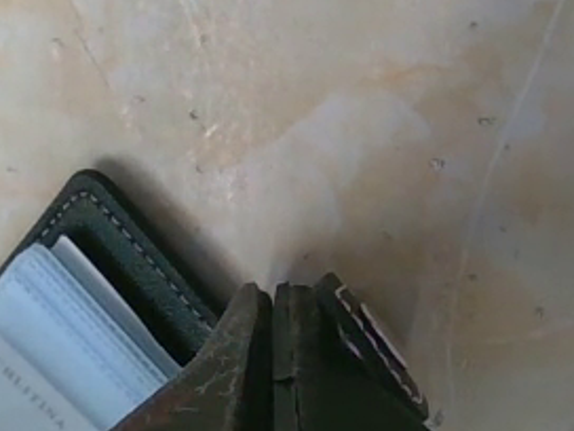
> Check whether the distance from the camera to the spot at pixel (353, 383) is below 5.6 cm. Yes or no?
no
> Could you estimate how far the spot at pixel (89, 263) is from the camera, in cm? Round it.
The spot at pixel (89, 263) sits about 16 cm away.
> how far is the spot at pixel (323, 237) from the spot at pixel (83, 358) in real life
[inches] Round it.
Estimated: 2 in.
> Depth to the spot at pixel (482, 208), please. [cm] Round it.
I'd say 13 cm.
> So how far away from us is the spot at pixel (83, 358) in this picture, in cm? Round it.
It's about 16 cm away.
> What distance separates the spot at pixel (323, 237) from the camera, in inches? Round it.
Looks like 6 in.
